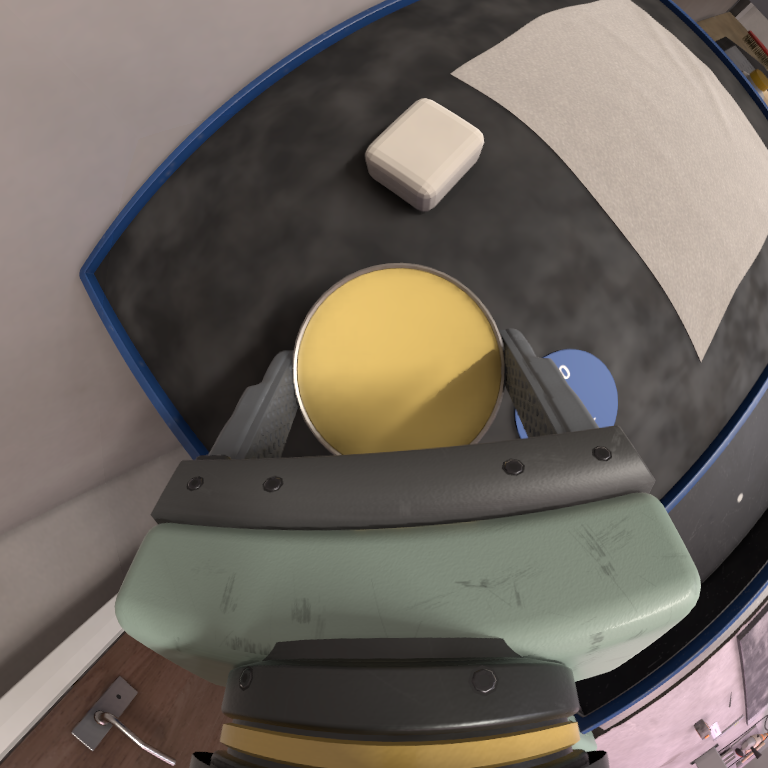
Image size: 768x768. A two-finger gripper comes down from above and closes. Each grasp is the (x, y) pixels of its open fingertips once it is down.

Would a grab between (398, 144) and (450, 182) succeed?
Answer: No

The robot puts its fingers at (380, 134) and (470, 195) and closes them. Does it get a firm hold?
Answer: Yes

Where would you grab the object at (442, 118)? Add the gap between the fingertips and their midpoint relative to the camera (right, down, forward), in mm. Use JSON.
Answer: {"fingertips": [[354, 178], [488, 147]], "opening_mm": 89, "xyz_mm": [24, -140, 196]}

